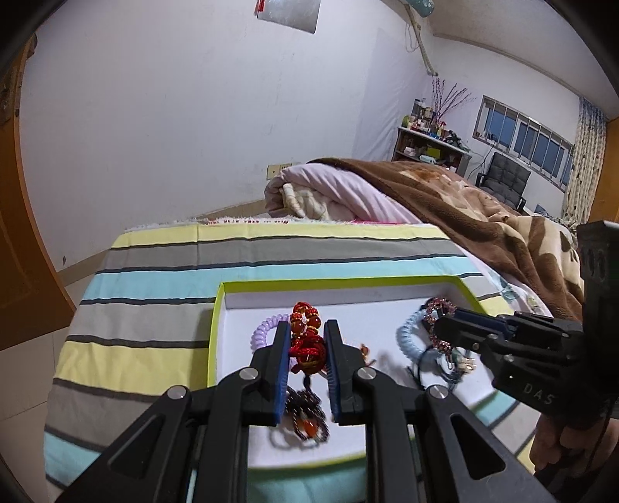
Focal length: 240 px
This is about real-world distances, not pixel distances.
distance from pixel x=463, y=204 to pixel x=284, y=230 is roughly 28.3 inches
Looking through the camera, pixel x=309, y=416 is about 5.1 inches away.
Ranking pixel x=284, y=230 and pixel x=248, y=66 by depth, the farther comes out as pixel x=248, y=66.
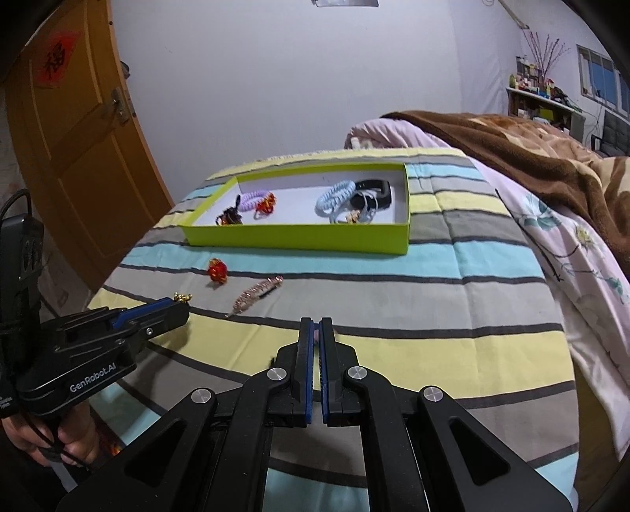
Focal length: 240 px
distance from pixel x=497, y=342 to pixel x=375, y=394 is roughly 5.1 inches
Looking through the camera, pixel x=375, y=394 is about 2.6 inches away.
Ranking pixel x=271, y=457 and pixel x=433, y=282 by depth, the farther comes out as pixel x=433, y=282.
